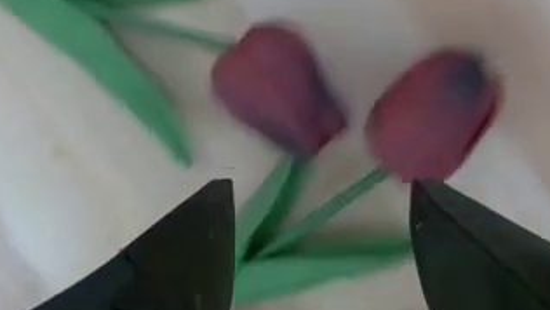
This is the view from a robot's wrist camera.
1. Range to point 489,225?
8.4 centimetres.
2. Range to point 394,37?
18.8 centimetres.
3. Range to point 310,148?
19.4 centimetres.
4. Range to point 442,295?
9.2 centimetres.
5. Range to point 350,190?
20.5 centimetres.
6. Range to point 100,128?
22.1 centimetres.
